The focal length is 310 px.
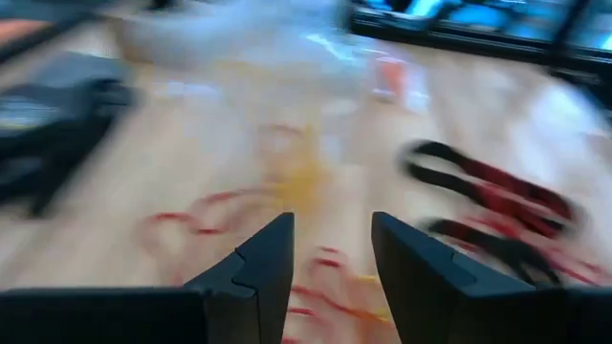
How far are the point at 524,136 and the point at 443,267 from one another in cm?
36.9

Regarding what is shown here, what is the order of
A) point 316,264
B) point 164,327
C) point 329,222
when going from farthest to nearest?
1. point 329,222
2. point 316,264
3. point 164,327

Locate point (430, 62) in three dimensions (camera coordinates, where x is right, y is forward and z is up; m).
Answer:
(0.193, 0.485, 0.176)

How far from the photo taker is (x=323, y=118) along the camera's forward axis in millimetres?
336

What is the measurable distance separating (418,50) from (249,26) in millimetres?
285

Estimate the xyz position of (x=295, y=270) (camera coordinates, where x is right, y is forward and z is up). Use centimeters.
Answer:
(-0.9, 20.3, -6.3)

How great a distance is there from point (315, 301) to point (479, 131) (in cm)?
28.3

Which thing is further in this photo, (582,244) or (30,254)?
(582,244)

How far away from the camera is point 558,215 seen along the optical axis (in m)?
0.26

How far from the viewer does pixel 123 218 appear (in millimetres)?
218

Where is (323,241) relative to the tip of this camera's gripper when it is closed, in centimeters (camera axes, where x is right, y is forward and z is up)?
(0.1, 11.3, -2.9)

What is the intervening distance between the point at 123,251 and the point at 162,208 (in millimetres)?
40

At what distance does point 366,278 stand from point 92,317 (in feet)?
0.62

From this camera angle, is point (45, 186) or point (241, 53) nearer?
point (45, 186)

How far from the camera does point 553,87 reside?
46.6 cm

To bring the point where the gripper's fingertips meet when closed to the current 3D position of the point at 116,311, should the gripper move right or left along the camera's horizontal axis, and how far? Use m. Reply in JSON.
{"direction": "left", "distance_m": 0.031}

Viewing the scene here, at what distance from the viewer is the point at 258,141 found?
296mm

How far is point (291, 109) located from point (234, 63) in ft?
0.42

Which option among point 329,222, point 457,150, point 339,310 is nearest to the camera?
point 339,310

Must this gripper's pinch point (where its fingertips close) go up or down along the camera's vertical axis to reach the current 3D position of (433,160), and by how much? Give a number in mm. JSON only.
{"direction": "up", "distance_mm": 33}

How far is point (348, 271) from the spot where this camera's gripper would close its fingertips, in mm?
109

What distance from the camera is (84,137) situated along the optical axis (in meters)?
0.26

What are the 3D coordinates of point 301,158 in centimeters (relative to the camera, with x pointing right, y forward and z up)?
(-0.6, 28.6, 1.5)

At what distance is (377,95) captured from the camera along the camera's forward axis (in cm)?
38.5

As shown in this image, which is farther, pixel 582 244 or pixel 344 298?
pixel 582 244

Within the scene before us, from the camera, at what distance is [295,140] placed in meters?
0.30

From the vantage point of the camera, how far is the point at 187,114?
316 millimetres
